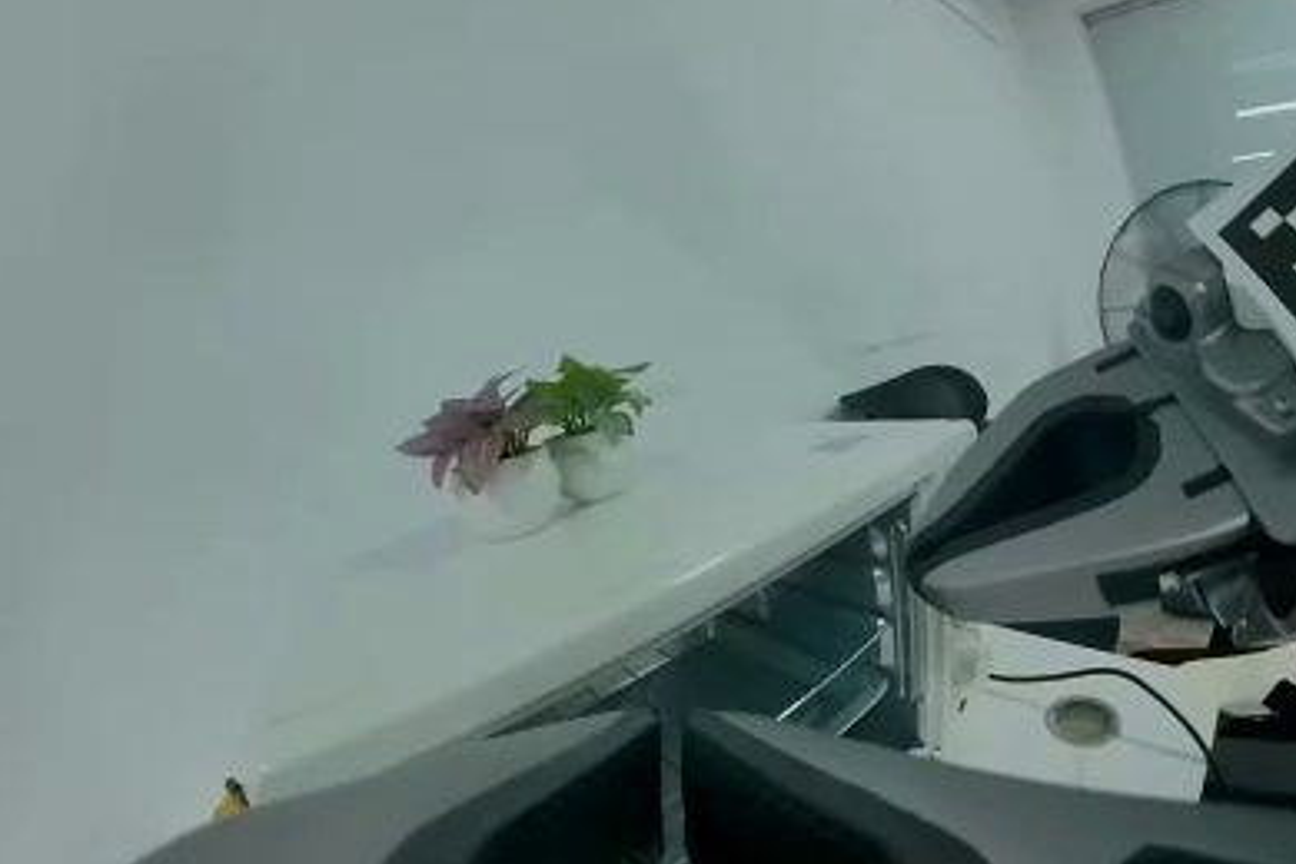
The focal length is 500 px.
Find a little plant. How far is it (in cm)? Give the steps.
Position in the image: (470, 436)
Edge pixels: (433, 478), (518, 394)
Apparent span = √((518 − 433)² + (478 − 394)²) = 120 px
Physical span ≈ 6.1 cm
Distance from the camera = focal length × physical span / apparent span = 500 × 6.1 / 120 = 25.4 cm
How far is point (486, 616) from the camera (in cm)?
18.2
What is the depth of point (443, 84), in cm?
48.1
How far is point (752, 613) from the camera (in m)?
0.472
